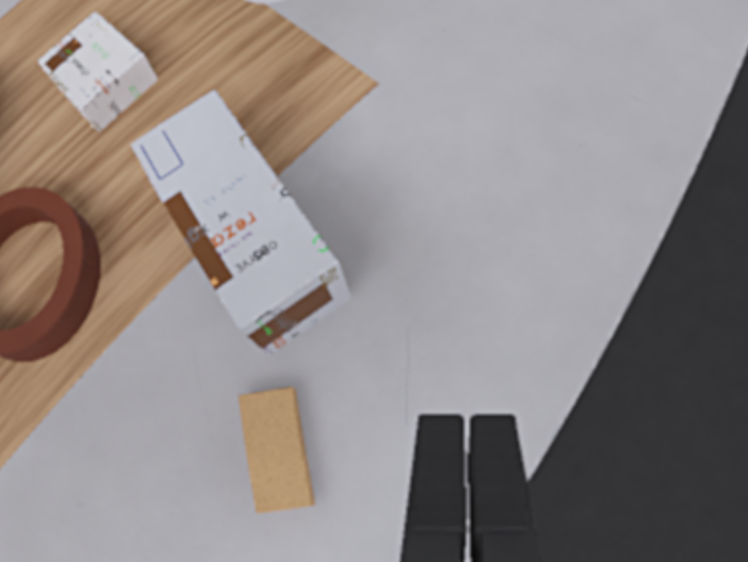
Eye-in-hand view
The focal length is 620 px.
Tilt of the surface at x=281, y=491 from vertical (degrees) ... 90
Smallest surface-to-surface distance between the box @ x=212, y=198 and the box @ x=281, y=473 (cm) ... 2.0
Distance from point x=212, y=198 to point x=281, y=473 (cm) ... 13.5
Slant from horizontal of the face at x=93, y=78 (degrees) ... 0
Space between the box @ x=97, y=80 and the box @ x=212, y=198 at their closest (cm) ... 7.3
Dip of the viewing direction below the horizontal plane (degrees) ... 71
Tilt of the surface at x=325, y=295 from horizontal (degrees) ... 90
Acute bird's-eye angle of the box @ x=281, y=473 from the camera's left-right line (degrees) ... 80
